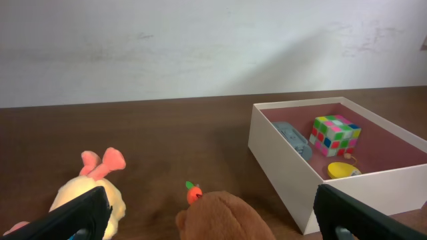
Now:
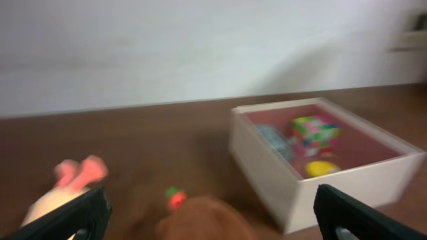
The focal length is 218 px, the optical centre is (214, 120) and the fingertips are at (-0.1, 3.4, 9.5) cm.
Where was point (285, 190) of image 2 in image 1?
[306, 190]
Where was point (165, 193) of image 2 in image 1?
[184, 185]
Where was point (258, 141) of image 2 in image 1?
[277, 138]
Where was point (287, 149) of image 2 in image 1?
[305, 149]
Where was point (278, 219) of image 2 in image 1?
[298, 219]
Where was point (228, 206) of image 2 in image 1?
[245, 203]
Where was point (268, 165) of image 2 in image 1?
[288, 163]
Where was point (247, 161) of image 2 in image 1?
[265, 159]
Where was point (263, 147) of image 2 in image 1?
[283, 144]
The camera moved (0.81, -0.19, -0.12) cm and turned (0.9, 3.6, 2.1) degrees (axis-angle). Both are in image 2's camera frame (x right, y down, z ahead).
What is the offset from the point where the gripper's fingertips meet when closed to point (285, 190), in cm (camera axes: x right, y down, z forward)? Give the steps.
Match in image 1: (306, 190)
Lens distortion: small
Without the rotation = (306, 190) rotated by (-0.9, -3.6, -2.1) degrees = (293, 189)
Shift in x = 293 − 285 = 8 px, too small to triangulate
Depth ≈ 25.7 cm
Right of the camera = (x − centre x) × depth / focal length = (285 − 214) × 25.7 / 218 = 8.4 cm
Down from the camera = (y − centre y) × depth / focal length = (190 − 120) × 25.7 / 218 = 8.3 cm
Offset = (right, down, depth) − fingertips = (8.4, 8.3, 25.7) − (-0.1, 3.4, 9.5) = (8.5, 4.9, 16.2) cm
Would the fingertips close on that exact spot? no
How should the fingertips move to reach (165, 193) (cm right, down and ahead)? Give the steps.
Match in image 1: (184, 185)
Lens distortion: small
Without the rotation = (184, 185) rotated by (-0.9, -3.6, -2.1) degrees = (172, 191)
Shift in x = 172 − 165 = 7 px, too small to triangulate
Depth ≈ 33.1 cm
Right of the camera = (x − centre x) × depth / focal length = (165 − 214) × 33.1 / 218 = -7.4 cm
Down from the camera = (y − centre y) × depth / focal length = (193 − 120) × 33.1 / 218 = 11.1 cm
Offset = (right, down, depth) − fingertips = (-7.4, 11.1, 33.1) − (-0.1, 3.4, 9.5) = (-7.3, 7.7, 23.6) cm
Would the fingertips close on that exact spot? no
